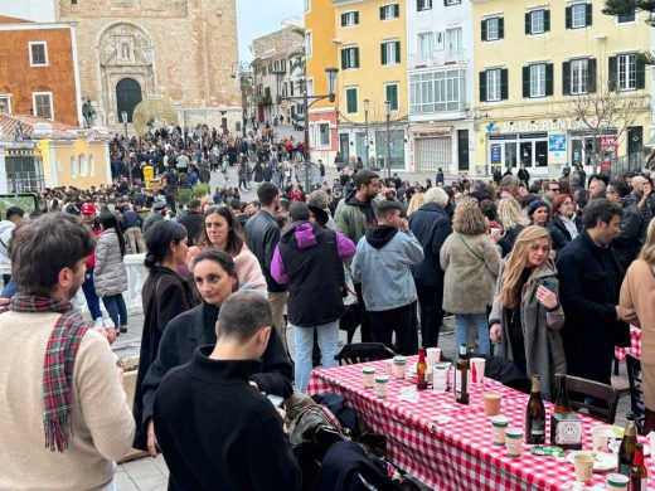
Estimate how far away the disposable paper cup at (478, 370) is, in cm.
473.8
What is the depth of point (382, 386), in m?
4.582
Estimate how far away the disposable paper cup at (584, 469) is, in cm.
330.9
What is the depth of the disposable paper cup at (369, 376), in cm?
478.5
